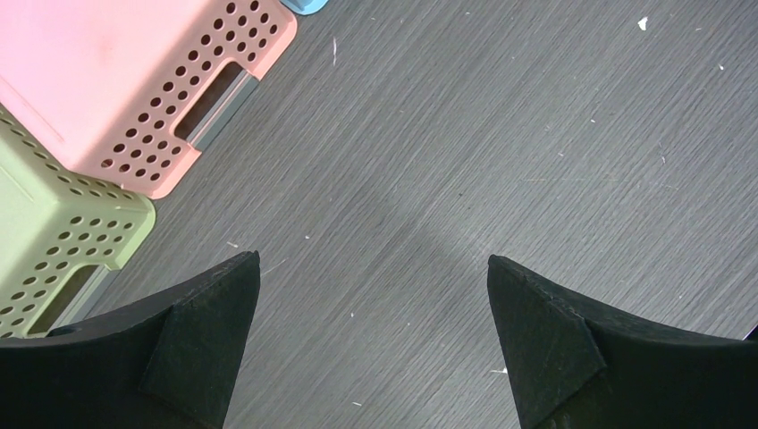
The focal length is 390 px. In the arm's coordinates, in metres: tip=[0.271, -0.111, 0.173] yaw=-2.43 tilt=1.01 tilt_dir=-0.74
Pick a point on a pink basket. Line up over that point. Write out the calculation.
Pink basket: at (112, 64)
Spot straight below the gripper: (411, 263)
Error right in the picture ≈ -0.198 m
Error up in the picture ≈ 0.138 m
Picture right, in the arm's axes = (cos(yaw), sin(yaw)) = (cos(-2.43), sin(-2.43)) = (-0.757, -0.653)
Picture up, in the arm's axes = (-sin(yaw), cos(yaw)) = (0.653, -0.757)
Move = error right × picture right + error up × picture up = -0.198 × (-0.757, -0.653) + 0.138 × (0.653, -0.757) = (0.240, 0.025) m
Target = tip + move = (0.271, -0.111) + (0.240, 0.025) = (0.511, -0.086) m
Length of the move = √(0.240² + 0.025²) = 0.241 m
Lined up to begin with (within 0.02 m)? 0.241 ≥ 0.02, so no
